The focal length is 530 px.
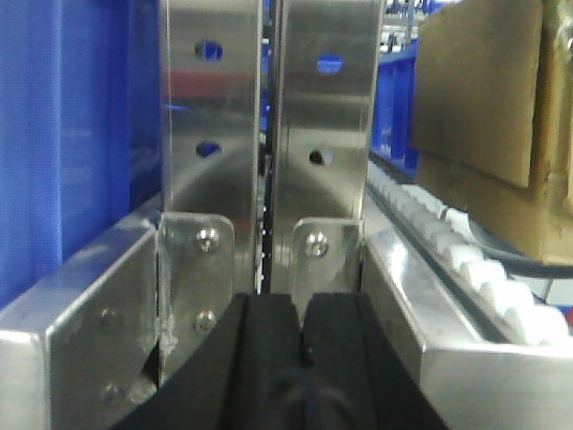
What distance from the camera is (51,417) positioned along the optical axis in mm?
133

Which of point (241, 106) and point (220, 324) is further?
point (241, 106)

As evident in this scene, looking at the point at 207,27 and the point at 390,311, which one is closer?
the point at 390,311

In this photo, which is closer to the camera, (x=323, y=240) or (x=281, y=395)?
(x=281, y=395)

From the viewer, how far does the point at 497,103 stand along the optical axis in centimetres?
36.8

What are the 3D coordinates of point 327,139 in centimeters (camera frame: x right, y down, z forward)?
(2.1, -3.8, 26.7)

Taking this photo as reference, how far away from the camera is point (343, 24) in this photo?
23.9 centimetres

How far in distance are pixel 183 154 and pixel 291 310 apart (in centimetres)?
16.7

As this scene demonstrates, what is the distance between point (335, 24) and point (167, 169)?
0.105m

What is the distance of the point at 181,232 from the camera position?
0.878 feet

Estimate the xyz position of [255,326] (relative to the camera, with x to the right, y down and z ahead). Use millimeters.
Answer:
(-6, 20, 96)

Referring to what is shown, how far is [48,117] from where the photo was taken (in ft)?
0.683

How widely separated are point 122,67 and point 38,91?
9.3 cm

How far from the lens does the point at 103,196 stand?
0.291 meters

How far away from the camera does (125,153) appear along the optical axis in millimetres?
306

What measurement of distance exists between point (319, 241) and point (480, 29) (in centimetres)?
24.7

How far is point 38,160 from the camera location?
0.213 metres

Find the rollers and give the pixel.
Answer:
(465, 258)
